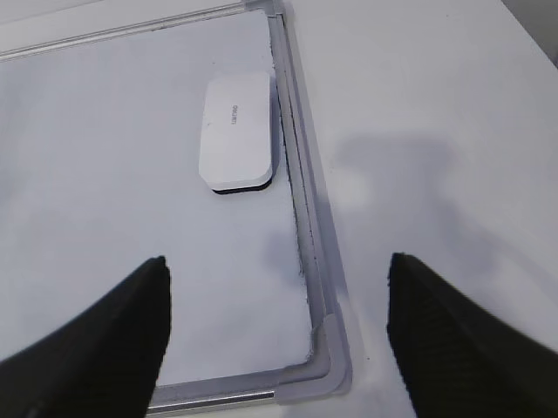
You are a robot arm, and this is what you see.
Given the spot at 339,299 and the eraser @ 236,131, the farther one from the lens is the eraser @ 236,131.
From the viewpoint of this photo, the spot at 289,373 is 0.265 meters away.
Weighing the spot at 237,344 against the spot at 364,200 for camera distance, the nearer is the spot at 237,344.
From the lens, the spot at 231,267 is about 0.319 meters away.
